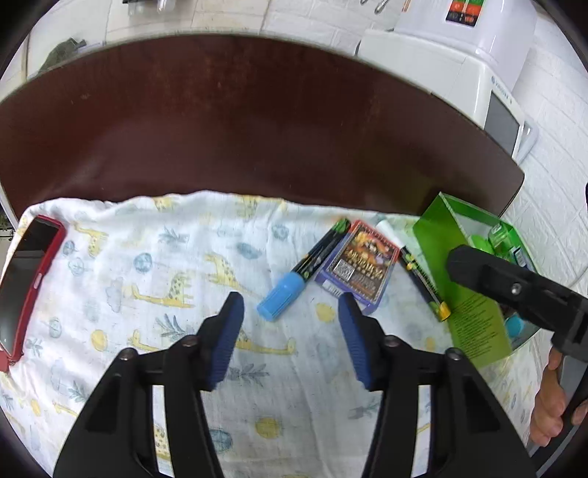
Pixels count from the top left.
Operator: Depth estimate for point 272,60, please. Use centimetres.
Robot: 11.6
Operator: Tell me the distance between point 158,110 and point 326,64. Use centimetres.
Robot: 12.6
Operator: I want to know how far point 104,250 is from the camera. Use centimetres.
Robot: 15.5
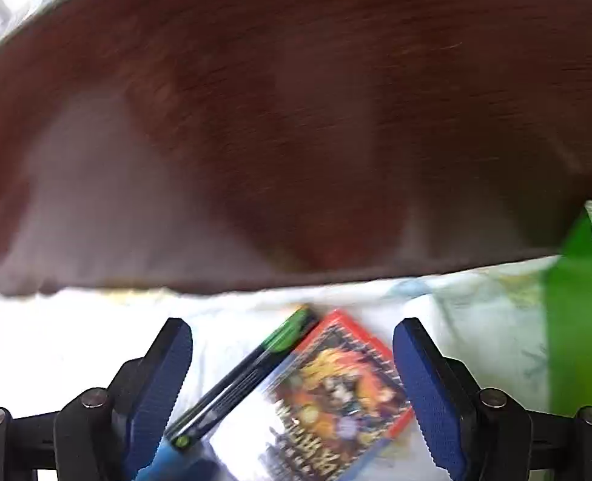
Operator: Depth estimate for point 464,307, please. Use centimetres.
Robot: 16.8
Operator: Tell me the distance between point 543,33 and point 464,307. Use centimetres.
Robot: 13.1
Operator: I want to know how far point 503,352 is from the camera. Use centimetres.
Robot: 15.7
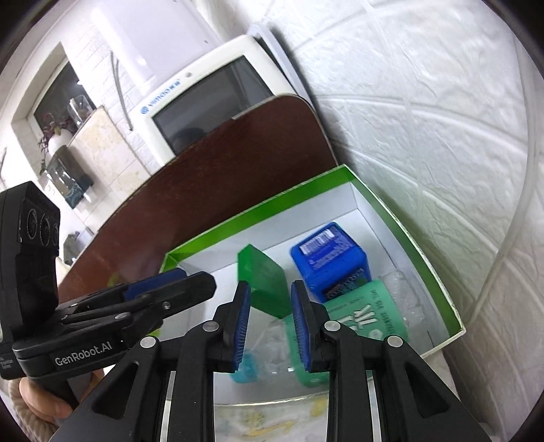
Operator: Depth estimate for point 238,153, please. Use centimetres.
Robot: 23.9
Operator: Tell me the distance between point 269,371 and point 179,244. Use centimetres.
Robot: 22.9
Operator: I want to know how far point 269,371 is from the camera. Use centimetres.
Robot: 13.1
